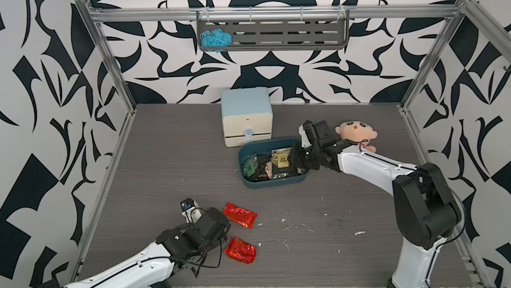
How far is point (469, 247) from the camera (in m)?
0.907
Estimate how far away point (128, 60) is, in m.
1.102
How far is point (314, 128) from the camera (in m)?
0.770
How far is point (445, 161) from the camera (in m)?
1.021
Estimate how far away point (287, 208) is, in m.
0.937
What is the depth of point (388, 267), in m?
0.829
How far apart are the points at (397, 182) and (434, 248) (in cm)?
15.3
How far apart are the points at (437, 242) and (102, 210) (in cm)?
92.8
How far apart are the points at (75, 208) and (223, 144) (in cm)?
51.2
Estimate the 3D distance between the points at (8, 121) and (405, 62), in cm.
124.9
